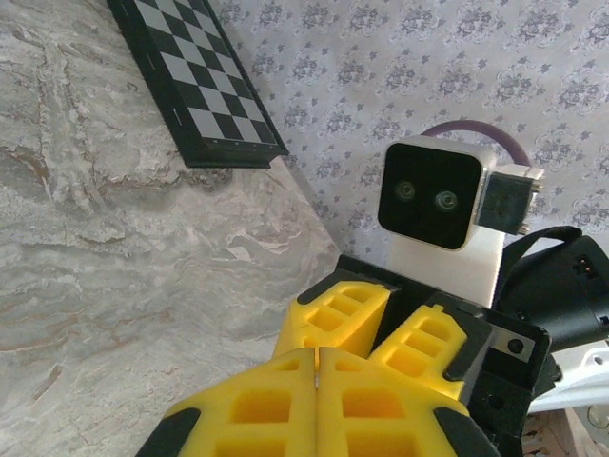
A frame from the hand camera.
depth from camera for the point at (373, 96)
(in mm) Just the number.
645
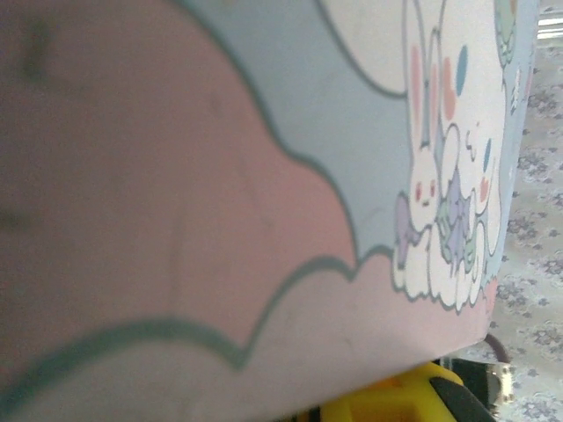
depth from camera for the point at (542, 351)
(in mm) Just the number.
551
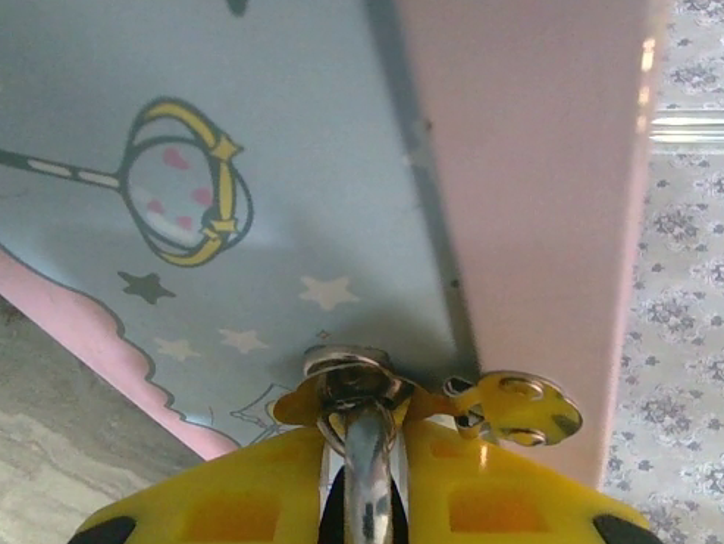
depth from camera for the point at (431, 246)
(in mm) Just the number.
62
